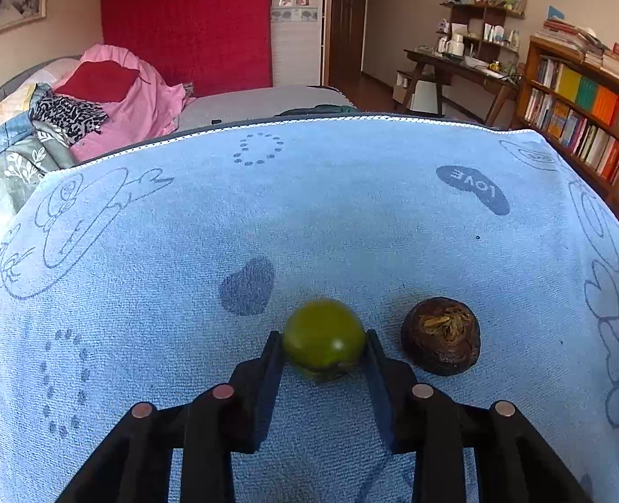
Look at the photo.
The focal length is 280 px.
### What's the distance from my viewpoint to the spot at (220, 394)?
approximately 7.3 centimetres

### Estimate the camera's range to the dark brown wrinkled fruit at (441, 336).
approximately 10.8 centimetres

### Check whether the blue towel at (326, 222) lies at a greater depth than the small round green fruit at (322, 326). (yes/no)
yes

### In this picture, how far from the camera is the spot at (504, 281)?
approximately 15.0 centimetres

